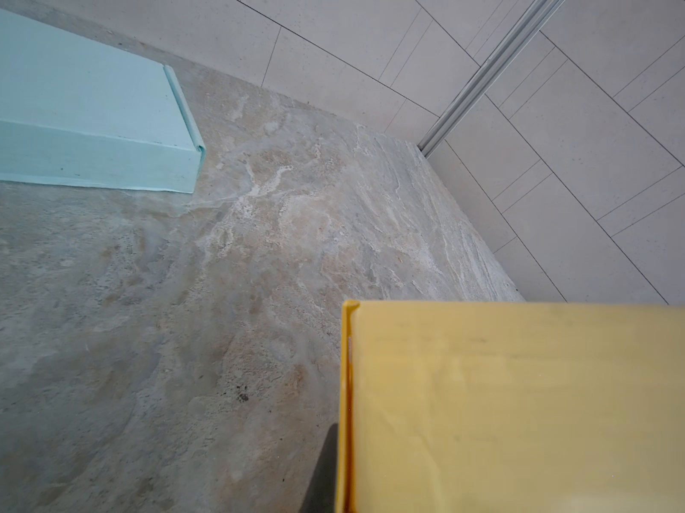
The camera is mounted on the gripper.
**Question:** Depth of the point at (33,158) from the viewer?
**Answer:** 18.5 cm

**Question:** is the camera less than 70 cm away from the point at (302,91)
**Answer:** yes

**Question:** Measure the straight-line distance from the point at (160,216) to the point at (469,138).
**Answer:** 71.0 cm

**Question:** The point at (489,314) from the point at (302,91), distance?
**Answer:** 54.2 cm

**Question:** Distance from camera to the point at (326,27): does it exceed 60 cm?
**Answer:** no

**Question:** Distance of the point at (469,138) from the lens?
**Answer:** 71.7 cm

